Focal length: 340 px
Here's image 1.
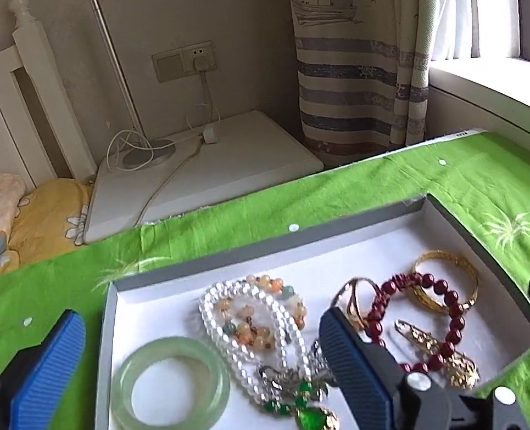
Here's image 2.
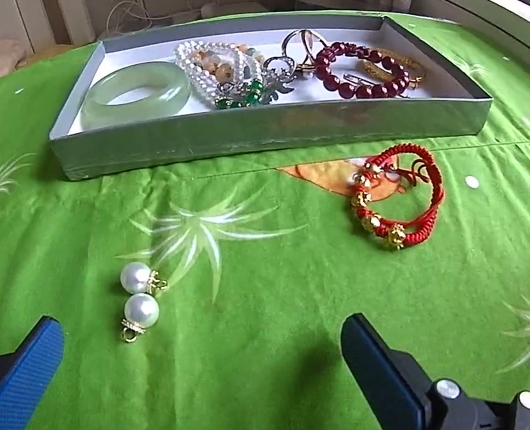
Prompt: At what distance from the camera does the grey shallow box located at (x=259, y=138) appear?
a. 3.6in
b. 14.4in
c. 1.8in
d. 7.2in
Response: d. 7.2in

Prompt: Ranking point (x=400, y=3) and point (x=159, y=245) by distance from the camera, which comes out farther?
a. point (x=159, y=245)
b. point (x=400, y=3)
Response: b. point (x=400, y=3)

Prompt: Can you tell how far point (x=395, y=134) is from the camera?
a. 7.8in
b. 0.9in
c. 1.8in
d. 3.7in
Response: a. 7.8in

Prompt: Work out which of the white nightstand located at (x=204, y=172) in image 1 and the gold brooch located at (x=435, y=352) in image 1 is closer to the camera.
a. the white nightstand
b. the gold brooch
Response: b. the gold brooch

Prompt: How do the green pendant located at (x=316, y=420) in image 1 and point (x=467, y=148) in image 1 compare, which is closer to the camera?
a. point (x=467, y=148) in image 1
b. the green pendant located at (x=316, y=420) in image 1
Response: b. the green pendant located at (x=316, y=420) in image 1

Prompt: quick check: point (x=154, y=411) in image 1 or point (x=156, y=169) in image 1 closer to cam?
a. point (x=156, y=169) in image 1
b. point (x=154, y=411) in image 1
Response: b. point (x=154, y=411) in image 1

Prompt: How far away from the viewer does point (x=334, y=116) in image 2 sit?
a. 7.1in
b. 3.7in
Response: a. 7.1in

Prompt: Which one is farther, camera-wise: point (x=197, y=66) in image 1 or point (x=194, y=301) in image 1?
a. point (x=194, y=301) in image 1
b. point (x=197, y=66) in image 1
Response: b. point (x=197, y=66) in image 1

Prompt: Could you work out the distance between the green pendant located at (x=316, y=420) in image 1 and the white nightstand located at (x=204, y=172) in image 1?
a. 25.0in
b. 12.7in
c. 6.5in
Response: a. 25.0in

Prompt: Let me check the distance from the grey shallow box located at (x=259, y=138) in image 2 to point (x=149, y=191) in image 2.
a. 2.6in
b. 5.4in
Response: a. 2.6in

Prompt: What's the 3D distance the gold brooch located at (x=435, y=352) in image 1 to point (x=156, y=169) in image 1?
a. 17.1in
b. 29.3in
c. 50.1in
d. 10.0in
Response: b. 29.3in

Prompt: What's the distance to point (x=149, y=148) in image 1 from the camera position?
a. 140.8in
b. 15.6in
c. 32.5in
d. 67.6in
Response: c. 32.5in

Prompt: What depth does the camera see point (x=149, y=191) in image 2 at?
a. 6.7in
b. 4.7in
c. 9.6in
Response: a. 6.7in

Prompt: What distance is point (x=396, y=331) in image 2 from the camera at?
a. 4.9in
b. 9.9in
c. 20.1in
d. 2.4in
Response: a. 4.9in

